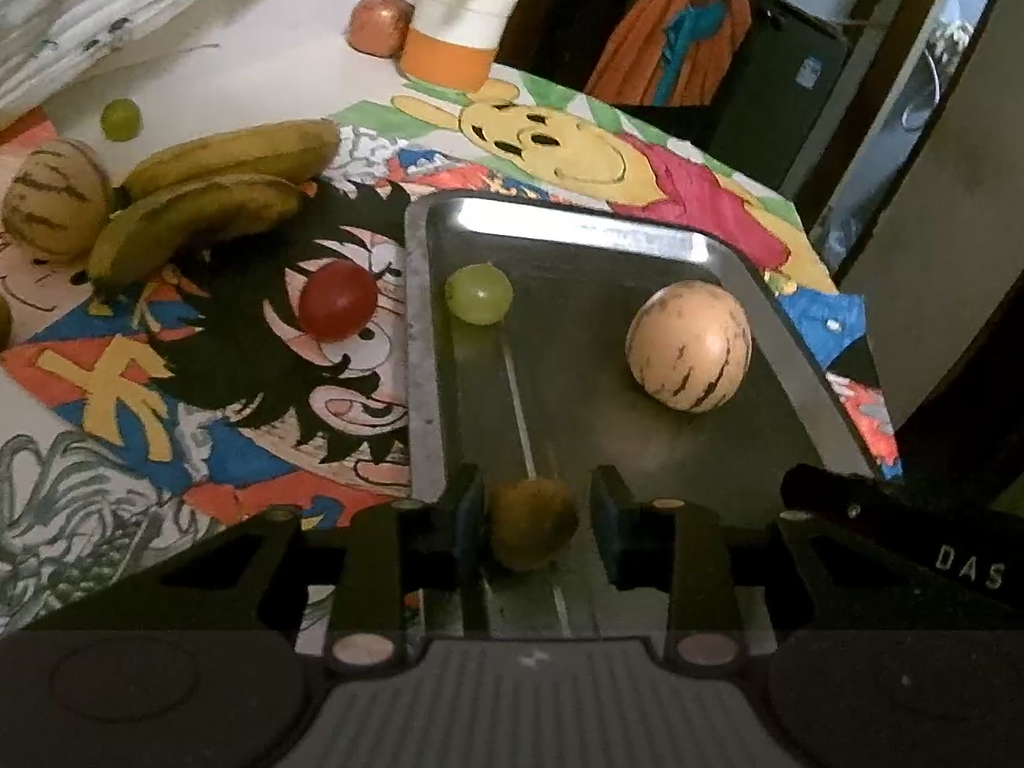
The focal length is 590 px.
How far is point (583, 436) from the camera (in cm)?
22.1
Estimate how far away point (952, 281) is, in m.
1.038
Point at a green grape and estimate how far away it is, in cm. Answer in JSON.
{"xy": [479, 293], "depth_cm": 23.9}
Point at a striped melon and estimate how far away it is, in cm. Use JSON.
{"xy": [689, 347], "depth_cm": 22.3}
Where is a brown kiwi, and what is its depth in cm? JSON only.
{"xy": [534, 521], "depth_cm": 14.9}
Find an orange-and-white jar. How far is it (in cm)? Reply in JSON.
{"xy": [459, 35], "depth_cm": 43.0}
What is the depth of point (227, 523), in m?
0.144
